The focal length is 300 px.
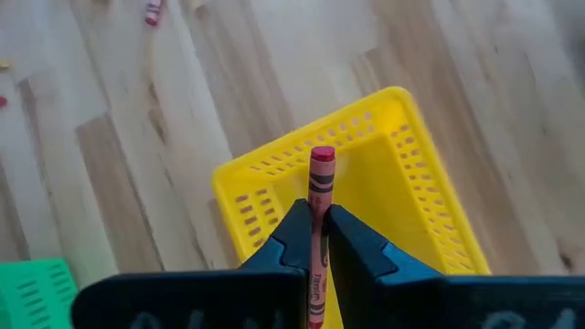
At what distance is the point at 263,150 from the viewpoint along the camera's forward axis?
15.8 cm

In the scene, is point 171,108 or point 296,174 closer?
point 296,174

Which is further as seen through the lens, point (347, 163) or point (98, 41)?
point (98, 41)

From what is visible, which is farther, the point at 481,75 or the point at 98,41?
the point at 98,41

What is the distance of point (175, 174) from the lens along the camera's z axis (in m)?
0.235

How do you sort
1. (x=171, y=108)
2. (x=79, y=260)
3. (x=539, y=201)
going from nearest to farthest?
(x=539, y=201)
(x=171, y=108)
(x=79, y=260)

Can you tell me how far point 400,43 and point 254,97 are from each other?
4.23 inches

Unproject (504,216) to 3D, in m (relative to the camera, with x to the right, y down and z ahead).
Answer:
(0.129, 0.032, 0.184)

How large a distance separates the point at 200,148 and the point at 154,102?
2.21 inches

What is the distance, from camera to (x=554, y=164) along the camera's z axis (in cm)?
17.7

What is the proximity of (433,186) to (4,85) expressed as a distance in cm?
37.3

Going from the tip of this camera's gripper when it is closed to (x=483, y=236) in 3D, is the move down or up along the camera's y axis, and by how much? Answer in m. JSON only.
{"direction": "down", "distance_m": 0.027}

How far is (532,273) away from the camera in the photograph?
18.1 cm

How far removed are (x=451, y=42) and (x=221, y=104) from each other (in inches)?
6.44

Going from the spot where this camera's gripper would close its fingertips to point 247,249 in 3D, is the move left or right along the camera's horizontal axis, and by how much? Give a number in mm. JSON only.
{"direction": "left", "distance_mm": 38}

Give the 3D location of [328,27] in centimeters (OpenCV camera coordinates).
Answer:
(2.1, -9.5, 20.7)

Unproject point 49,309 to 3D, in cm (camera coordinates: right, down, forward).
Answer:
(-18.9, 11.0, 22.4)

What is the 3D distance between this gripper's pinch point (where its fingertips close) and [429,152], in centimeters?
6.3

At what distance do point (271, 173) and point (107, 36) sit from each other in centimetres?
19.0

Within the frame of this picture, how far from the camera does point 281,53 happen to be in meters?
0.215

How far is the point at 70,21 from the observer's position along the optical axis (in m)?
0.256

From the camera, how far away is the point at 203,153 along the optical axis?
0.754 feet

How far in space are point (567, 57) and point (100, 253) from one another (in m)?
0.367

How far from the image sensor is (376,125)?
0.181 metres

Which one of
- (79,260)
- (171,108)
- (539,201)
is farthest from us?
(79,260)

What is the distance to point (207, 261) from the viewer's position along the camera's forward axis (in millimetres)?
230

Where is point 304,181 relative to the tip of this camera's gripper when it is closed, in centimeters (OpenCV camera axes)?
(-0.6, -0.7, 10.0)
